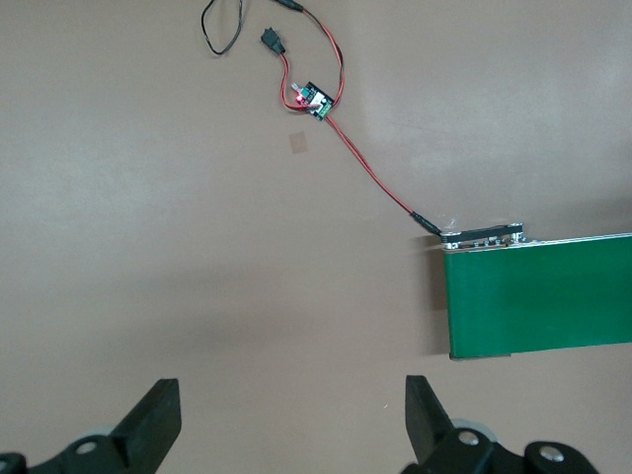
Question: whats closer to the camera point <587, 264> or point <559, 438>
Answer: point <587, 264>

Question: What is the depth value of point <47, 145> in mm? Write numbers in words.
Answer: five hundred eighty-one millimetres

Question: What's the camera's distance to point <122, 391> in mm? Write numbers in words.
Answer: six hundred twenty-five millimetres

